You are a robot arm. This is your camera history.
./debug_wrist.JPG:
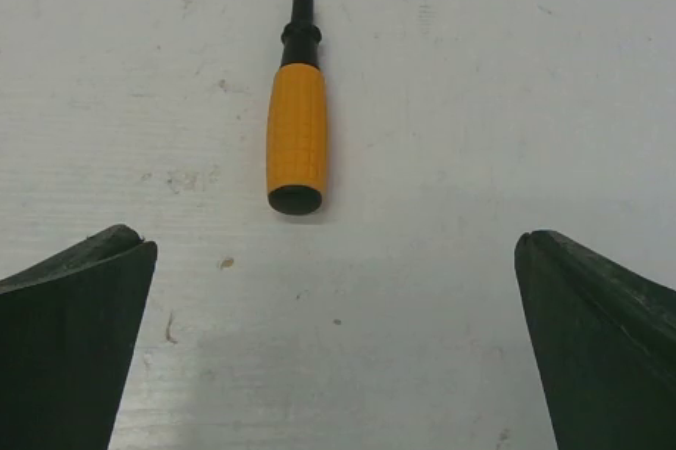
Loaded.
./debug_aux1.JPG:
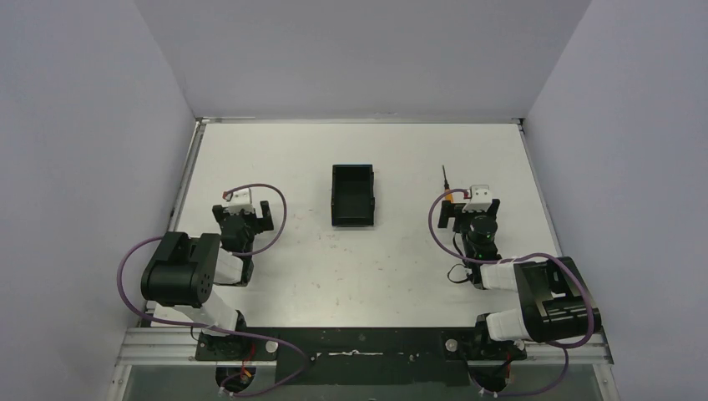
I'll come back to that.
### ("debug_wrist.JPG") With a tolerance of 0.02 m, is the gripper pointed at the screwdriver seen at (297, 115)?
no

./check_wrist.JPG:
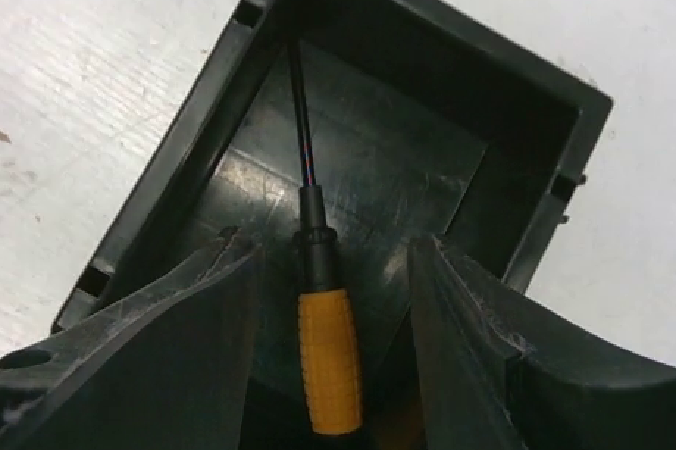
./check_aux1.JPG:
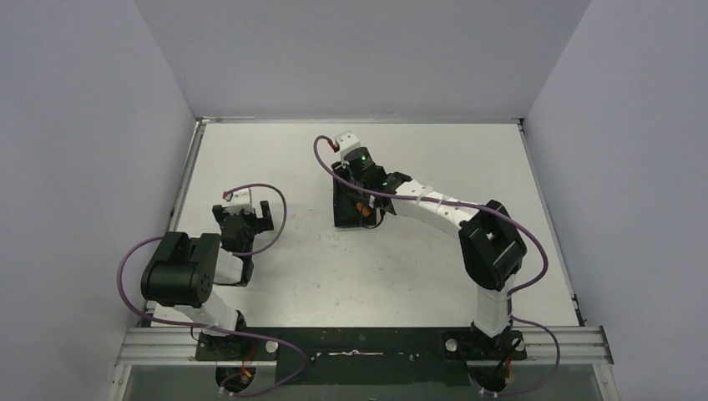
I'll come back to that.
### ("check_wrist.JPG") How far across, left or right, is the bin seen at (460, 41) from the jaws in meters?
0.040 m right

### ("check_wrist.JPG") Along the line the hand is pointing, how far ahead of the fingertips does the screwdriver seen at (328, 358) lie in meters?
around 0.015 m

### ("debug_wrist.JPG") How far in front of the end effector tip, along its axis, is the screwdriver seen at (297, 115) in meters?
around 0.076 m

